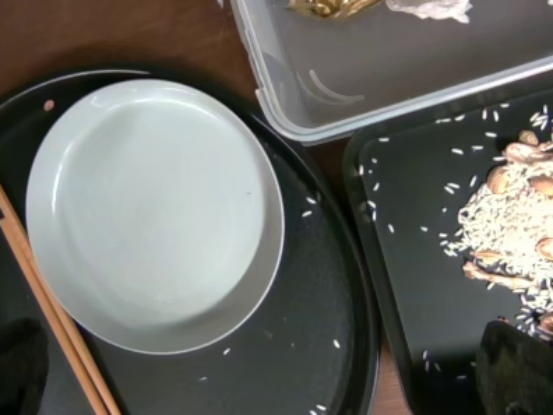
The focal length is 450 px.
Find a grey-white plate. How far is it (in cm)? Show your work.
Position in the image: (154, 204)
Endpoints: (155, 80), (155, 352)
Size in the image = 352 - 80 = 272 px
Actual size ≈ 19.3 cm
Distance = focal length × actual size / size in the image = 450 × 19.3 / 272 = 31.9 cm
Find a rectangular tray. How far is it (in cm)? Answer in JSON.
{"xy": [439, 308], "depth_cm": 29.0}
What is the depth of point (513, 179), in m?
0.274
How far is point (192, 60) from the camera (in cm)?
31.3
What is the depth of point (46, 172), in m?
0.322
